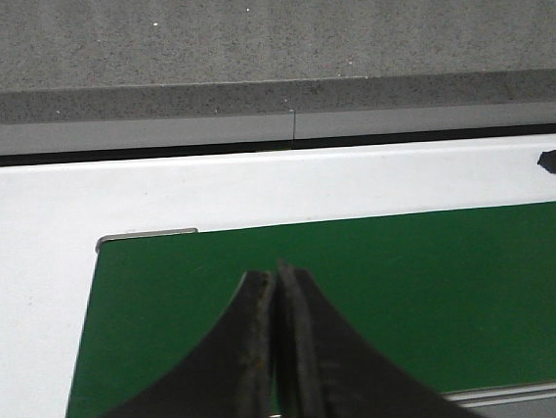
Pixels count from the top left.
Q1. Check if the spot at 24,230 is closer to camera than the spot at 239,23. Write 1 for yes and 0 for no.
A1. 1

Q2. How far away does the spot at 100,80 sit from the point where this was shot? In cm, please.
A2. ~50.4 cm

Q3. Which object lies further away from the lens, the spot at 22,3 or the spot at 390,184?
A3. the spot at 22,3

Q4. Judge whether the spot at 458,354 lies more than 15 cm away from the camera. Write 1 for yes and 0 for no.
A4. 1

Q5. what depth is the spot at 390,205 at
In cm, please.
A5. ~51.1 cm

